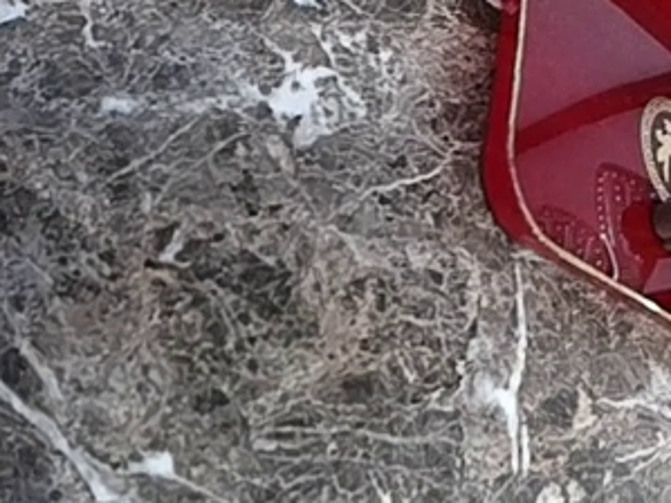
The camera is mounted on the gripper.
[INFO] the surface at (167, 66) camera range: 20 centimetres.
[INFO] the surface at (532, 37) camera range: 29 centimetres.
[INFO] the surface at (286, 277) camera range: 21 centimetres.
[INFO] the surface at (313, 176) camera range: 22 centimetres.
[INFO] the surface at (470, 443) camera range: 24 centimetres.
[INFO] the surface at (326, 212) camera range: 22 centimetres.
